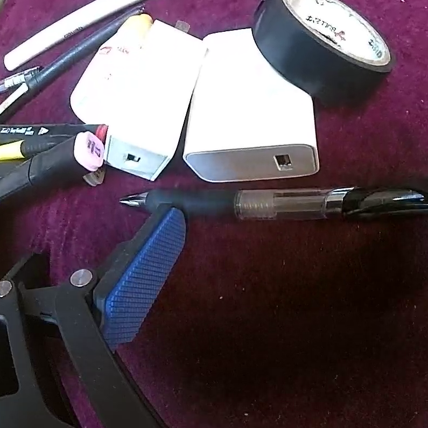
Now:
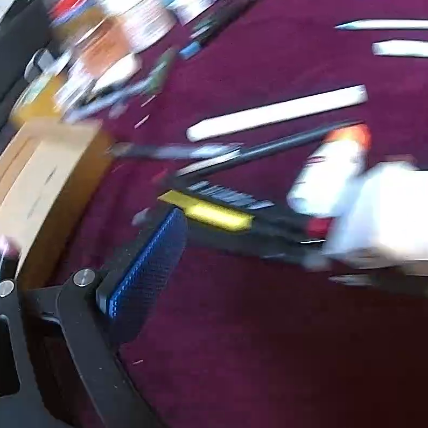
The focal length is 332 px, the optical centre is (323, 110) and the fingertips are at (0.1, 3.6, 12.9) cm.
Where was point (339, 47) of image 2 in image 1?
out of view
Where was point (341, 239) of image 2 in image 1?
[108, 141]
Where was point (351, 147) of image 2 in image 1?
[138, 32]
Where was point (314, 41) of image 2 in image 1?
out of view
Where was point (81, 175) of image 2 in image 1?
out of view
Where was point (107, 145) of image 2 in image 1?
out of view
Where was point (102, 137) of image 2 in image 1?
out of view
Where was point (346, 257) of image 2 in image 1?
[114, 164]
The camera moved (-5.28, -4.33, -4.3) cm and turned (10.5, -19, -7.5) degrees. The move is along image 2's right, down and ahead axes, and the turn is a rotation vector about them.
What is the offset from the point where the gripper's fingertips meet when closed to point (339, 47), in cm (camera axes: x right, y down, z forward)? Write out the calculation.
Same point in image 1: out of view, so can't triangulate
Depth ≈ 33.6 cm
Right of the camera = (x − centre x) × depth ÷ focal length = (339 − 323) × 33.6 ÷ 332 = 1.6 cm
Down from the camera = (y − centre y) × depth ÷ focal length = (47 − 110) × 33.6 ÷ 332 = -6.4 cm
From the fingertips = (right, down, depth) − fingertips = (1.6, -6.4, 33.6) − (0.1, 3.6, 12.9) = (1.5, -10.0, 20.7) cm
Would closing now pinch that exact spot? no
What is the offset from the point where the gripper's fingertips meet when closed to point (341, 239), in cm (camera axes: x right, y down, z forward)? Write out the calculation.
Same point in image 1: (108, 141)
Lens distortion: too large to triangulate
Depth ≈ 16.8 cm
Right of the camera ≈ 1.0 cm
Down from the camera ≈ 6.9 cm
From the fingertips = (right, down, depth) − fingertips = (1.0, 6.9, 16.8) − (0.1, 3.6, 12.9) = (0.9, 3.3, 3.9) cm
Would closing now pinch that exact spot? no
